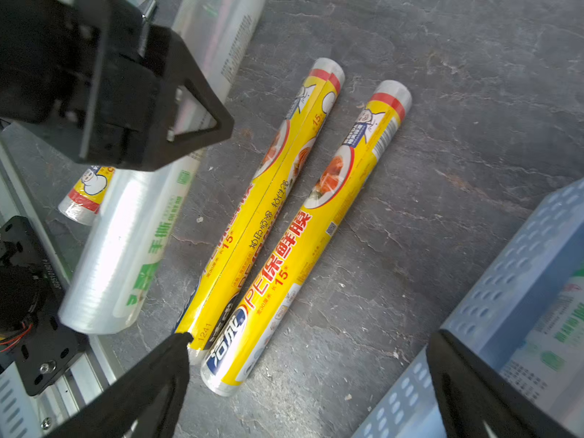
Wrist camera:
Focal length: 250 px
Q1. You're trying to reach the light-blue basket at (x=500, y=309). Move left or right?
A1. I'd say right.

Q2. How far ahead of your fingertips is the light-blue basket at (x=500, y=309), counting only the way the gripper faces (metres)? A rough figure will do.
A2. About 0.04 m along the axis.

